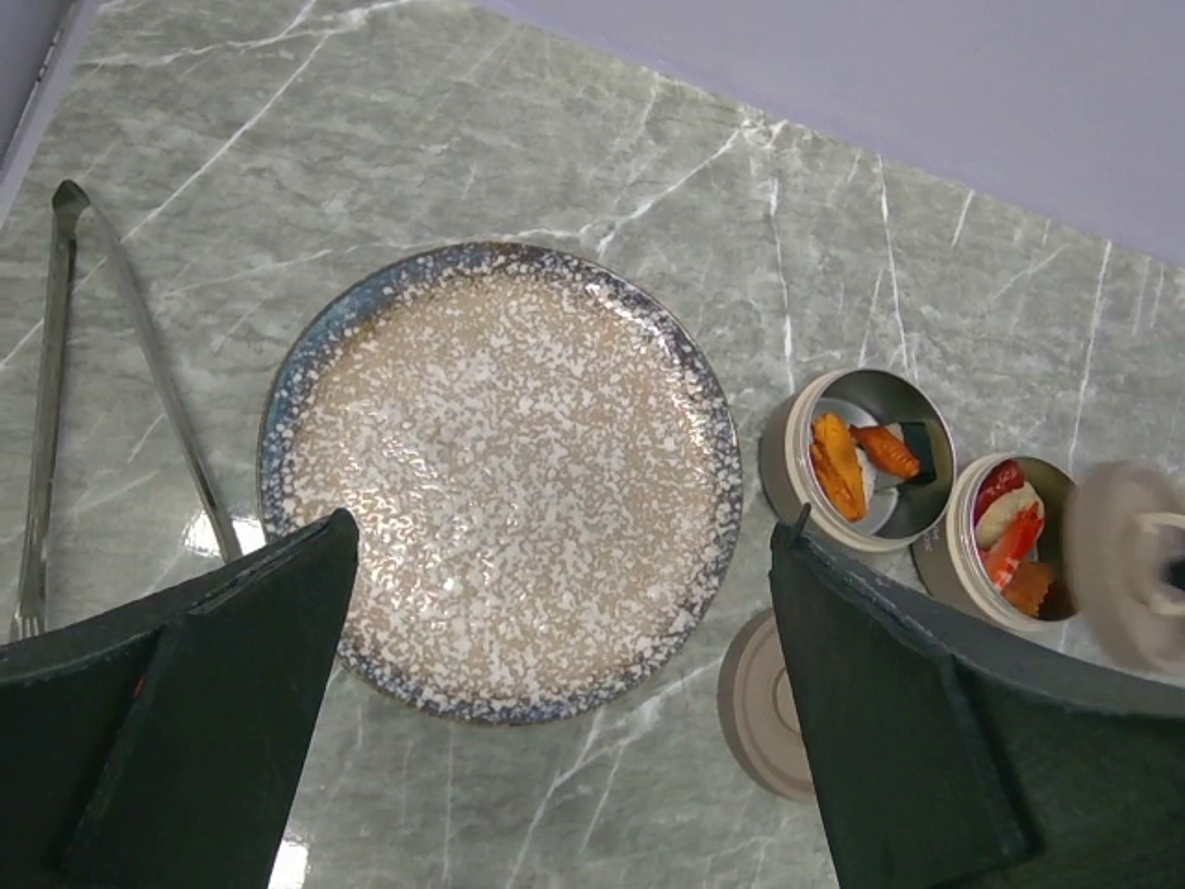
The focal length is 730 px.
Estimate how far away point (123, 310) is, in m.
0.383
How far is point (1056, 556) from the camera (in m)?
0.475
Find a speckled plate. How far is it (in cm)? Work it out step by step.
Location: (515, 421)
Opposite edges: (381, 271), (631, 687)
Size in the image = √((631 - 381)² + (687 - 271)²) = 485 px
Physical size ≈ 27.0 cm
Distance = focal length × physical size / size in the image = 730 × 27.0 / 485 = 40.6 cm
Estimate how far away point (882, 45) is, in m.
0.494
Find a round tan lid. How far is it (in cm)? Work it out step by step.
Location: (760, 717)
Opposite edges: (739, 632), (776, 793)
Size in the image = √((776 - 739)² + (793 - 632)²) = 165 px
Physical size ≈ 9.1 cm
Distance = focal length × physical size / size in the image = 730 × 9.1 / 165 = 40.3 cm
